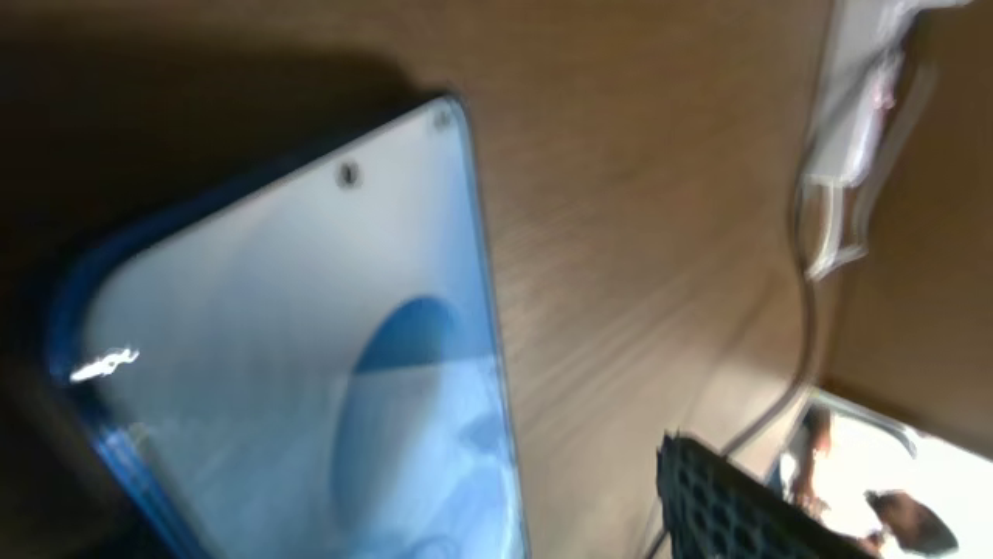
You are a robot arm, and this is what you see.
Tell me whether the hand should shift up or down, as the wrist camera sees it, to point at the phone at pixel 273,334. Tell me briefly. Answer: Camera frame says up.
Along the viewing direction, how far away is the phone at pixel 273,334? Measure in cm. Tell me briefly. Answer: About 8.2 cm.
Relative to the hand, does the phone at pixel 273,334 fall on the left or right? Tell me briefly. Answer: Confirmed: left.
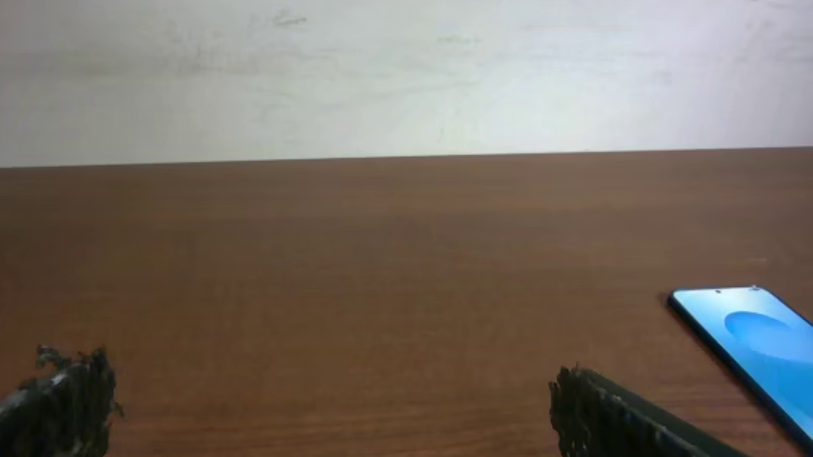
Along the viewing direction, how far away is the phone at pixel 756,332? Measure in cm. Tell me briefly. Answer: About 33.0 cm.
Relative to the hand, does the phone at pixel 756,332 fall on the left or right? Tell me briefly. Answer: Confirmed: right.
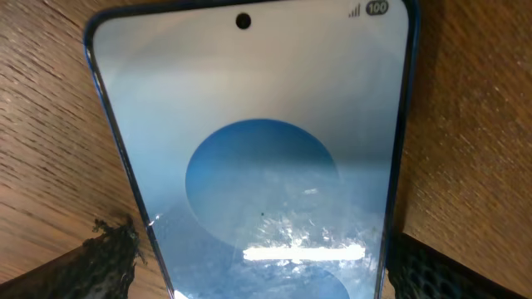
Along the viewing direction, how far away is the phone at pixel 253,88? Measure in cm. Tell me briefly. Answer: About 7.0 cm.
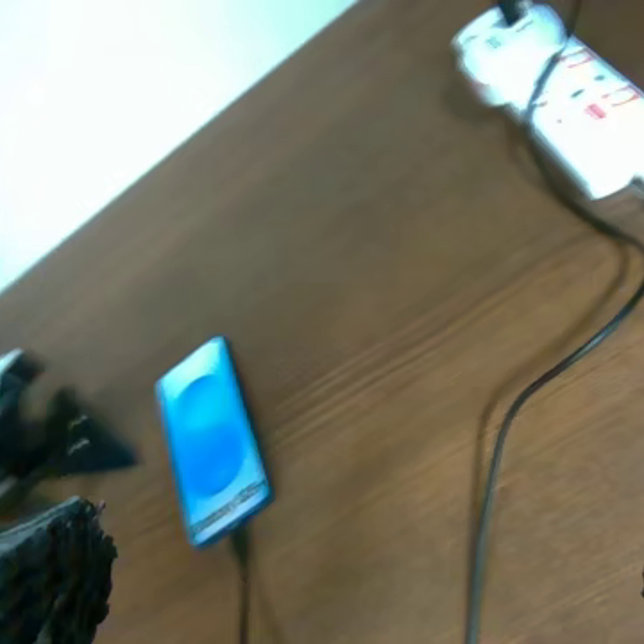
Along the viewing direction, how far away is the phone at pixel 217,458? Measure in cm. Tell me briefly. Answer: About 43.1 cm.
